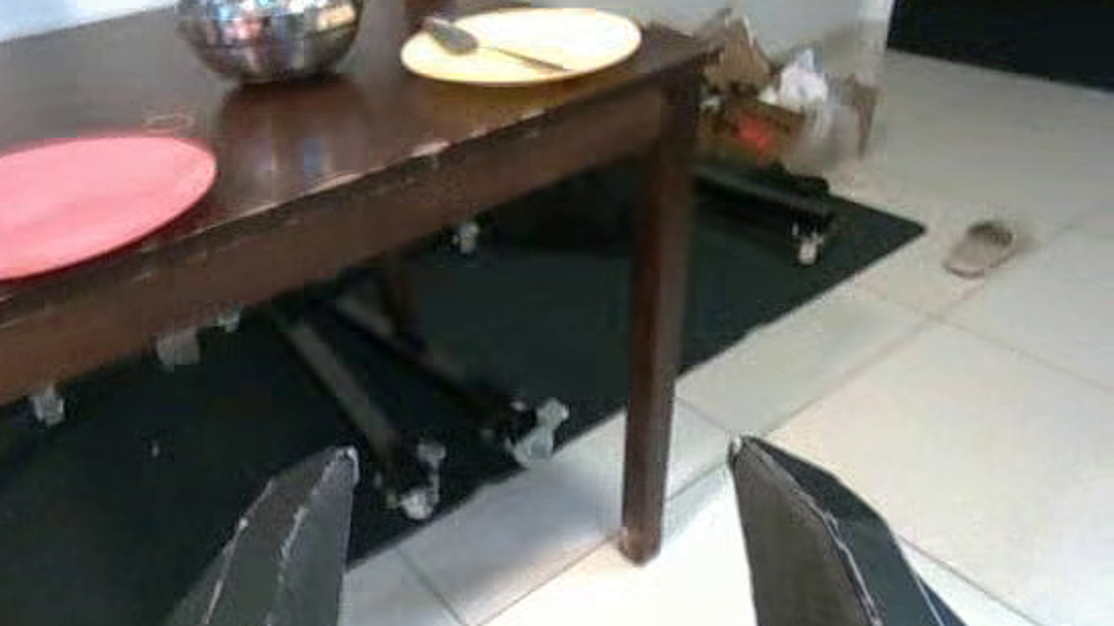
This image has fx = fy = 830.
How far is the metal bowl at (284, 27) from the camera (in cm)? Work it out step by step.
Physical size ≈ 14.2 cm
Edge pixels: (182, 33), (356, 23)
Size in pixels = √((356 − 182)² + (33 − 23)²) = 174 px
Distance from the camera = focal length × physical size ÷ size in pixels = 830 × 14.2 ÷ 174 = 67.7 cm
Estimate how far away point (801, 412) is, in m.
1.224
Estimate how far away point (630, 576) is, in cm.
101.5
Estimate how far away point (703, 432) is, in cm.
120.8
